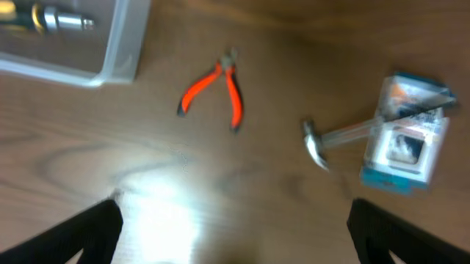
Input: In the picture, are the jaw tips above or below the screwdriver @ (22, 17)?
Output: In the picture, the jaw tips are below the screwdriver @ (22, 17).
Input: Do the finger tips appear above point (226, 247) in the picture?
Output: Yes.
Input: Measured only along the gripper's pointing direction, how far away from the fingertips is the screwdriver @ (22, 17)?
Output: The screwdriver @ (22, 17): 23.3 centimeters.
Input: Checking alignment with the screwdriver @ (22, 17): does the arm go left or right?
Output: The screwdriver @ (22, 17)? left.
